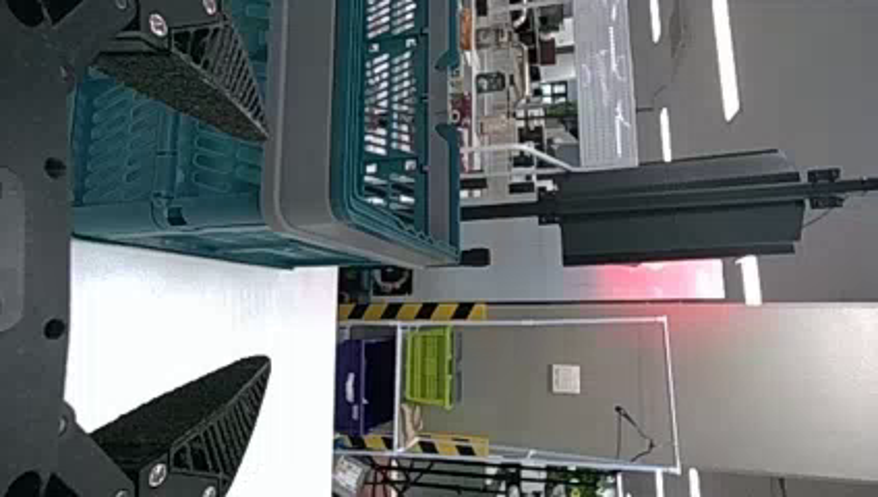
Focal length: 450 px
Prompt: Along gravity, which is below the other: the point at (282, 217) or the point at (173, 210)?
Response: Of the point at (282, 217) and the point at (173, 210), the point at (173, 210) is lower.

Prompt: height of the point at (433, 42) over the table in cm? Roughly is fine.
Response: Relative to the table, the height of the point at (433, 42) is 20 cm.

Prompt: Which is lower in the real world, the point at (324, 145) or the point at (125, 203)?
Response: The one that's lower is the point at (125, 203).

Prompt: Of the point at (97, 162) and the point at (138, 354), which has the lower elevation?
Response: Of the point at (97, 162) and the point at (138, 354), the point at (138, 354) is lower.

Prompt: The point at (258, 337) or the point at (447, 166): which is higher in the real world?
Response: Of the point at (258, 337) and the point at (447, 166), the point at (447, 166) is higher.

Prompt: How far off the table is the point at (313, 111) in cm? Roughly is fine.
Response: Measured up from the table, the point at (313, 111) is at 22 cm.

